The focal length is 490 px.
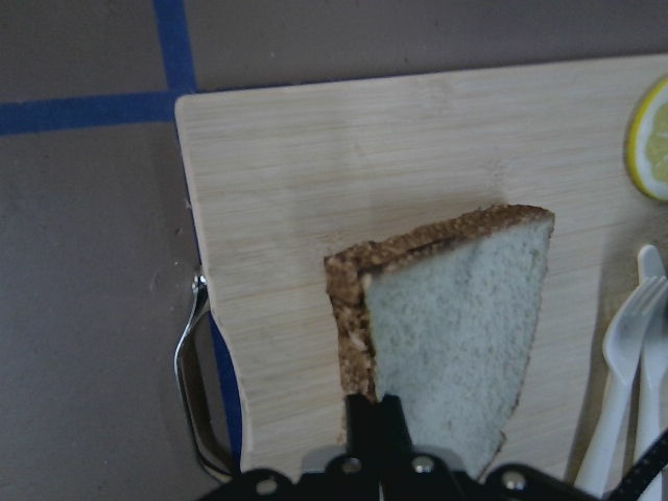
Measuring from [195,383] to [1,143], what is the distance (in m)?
0.114

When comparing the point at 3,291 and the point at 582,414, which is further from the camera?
the point at 582,414

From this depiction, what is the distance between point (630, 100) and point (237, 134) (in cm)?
17.3

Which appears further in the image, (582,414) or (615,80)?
(582,414)

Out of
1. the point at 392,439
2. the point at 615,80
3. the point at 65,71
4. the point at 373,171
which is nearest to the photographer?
the point at 392,439

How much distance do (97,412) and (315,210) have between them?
12.0cm

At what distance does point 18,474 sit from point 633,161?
295 mm

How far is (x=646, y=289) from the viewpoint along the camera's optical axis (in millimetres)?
242

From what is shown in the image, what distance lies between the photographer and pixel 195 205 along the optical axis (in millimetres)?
174

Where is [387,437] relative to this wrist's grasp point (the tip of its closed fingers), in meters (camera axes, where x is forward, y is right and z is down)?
(-0.031, 0.002, -0.008)

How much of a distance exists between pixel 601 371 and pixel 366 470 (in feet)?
0.648

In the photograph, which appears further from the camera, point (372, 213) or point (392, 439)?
point (372, 213)

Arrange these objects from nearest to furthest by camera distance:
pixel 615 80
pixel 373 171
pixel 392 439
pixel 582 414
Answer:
1. pixel 392 439
2. pixel 373 171
3. pixel 615 80
4. pixel 582 414

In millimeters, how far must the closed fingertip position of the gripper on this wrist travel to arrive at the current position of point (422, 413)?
25

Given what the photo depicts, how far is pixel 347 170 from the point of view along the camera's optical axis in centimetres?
18.7

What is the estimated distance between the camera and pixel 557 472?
26.8 centimetres

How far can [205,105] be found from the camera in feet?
0.550

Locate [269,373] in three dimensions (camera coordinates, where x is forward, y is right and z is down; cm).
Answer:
(20.0, -2.7, 5.1)

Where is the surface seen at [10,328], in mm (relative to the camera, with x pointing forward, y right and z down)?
(177, -119, 28)

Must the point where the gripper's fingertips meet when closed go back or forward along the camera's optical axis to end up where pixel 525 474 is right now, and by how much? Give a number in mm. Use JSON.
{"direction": "back", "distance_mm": 56}

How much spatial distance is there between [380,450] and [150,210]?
118mm

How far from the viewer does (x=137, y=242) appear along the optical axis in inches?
7.14

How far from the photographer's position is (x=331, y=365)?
209 mm

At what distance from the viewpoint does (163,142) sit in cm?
17.5

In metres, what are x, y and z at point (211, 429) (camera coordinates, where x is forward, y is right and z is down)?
(0.212, -0.055, 0.078)

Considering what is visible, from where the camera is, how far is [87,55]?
6.30 inches

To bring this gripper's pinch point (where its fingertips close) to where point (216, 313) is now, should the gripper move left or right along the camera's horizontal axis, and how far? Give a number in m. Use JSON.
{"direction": "left", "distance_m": 0.058}
